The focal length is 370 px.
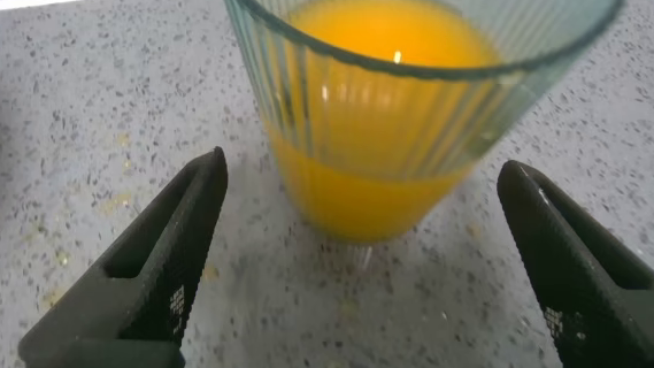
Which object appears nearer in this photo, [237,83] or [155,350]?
[155,350]

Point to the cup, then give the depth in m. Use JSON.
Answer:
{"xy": [413, 77], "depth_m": 0.058}

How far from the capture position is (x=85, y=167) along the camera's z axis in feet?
0.55

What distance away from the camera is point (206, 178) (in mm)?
105

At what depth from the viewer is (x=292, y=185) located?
13.3cm

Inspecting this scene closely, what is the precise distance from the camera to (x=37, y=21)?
0.680ft

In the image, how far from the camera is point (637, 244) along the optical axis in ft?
0.52

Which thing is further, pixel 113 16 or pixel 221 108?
pixel 113 16

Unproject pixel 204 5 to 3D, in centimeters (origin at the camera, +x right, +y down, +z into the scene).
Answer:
(-7.2, -10.4, 21.8)

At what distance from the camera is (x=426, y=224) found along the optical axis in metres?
0.16

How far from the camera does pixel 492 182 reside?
171 millimetres

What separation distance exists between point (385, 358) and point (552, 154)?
12.5cm

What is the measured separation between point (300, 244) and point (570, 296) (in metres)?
0.10

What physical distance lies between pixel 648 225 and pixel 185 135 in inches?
8.49

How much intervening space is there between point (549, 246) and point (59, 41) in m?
0.25

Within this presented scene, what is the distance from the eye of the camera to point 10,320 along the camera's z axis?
138 mm

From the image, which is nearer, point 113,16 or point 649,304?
point 649,304

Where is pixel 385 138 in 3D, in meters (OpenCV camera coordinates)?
(0.012, -0.009, 0.075)
